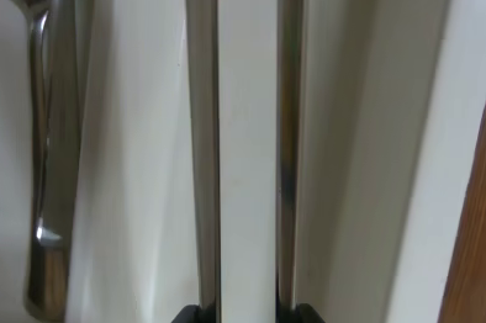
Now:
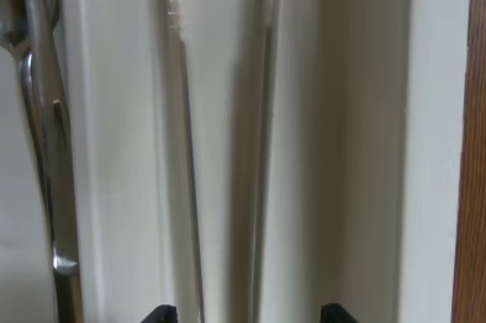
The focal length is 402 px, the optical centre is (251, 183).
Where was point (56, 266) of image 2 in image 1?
[38, 237]
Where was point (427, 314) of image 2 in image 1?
out of view
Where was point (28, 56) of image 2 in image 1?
[43, 18]
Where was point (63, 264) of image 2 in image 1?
[47, 236]
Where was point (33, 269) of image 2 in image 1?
[13, 238]
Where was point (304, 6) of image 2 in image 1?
[329, 19]
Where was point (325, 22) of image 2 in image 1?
[347, 38]
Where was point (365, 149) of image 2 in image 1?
[371, 168]
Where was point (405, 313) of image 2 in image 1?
out of view
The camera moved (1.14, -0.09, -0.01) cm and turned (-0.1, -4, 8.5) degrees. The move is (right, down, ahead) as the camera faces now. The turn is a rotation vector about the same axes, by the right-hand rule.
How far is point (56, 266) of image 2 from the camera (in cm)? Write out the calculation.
In image 1: (38, 237)
Lens distortion: small
With the camera's turn undone = (38, 237) rotated by (0.1, 4, -8.5) degrees = (82, 262)
Parallax in x = 82 - 56 = 26 px
Pixels from centre = 82 - 251 = -169 px
Depth = (focal length · move right - pixels from centre · move ahead) / parallax = (402 · 1.14 - (-169) · (-0.01)) / 26 = (458.28 - 1.69) / 26 = 456.59 / 26 = 17.6 cm
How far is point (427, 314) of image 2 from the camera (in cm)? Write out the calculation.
In image 1: out of view, so can't triangulate
Depth ≈ 11.5 cm
